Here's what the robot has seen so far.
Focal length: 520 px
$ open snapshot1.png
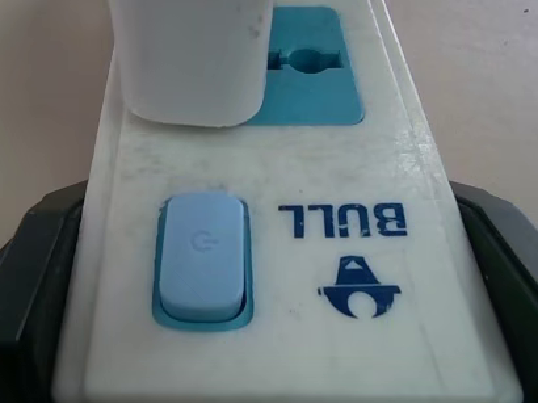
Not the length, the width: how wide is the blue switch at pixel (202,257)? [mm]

12 mm

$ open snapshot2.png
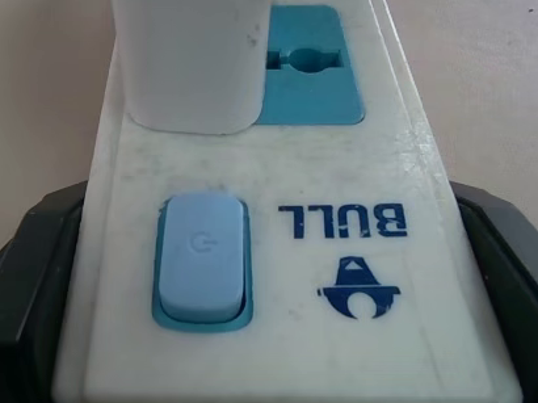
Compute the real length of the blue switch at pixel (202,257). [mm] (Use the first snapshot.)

19 mm

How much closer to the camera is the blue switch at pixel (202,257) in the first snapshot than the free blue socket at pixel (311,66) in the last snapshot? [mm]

33 mm

